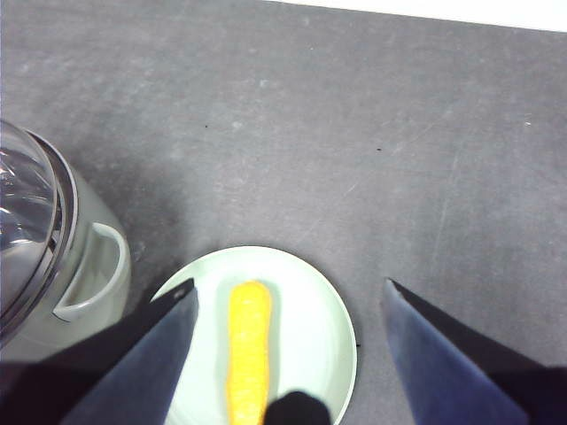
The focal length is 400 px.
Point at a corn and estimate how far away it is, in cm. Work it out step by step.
Location: (250, 350)
Endpoints: (228, 352), (268, 353)
Span in the image = sqrt((268 - 228)^2 + (353 - 352)^2) = 40 px
Real span: about 3.4 cm
Distance = focal length * real span / span in the image = 400 * 3.4 / 40 = 34.0 cm
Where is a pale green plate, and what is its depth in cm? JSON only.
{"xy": [323, 327], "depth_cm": 38.0}
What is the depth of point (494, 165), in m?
0.489
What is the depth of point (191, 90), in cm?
55.5
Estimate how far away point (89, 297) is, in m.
0.295
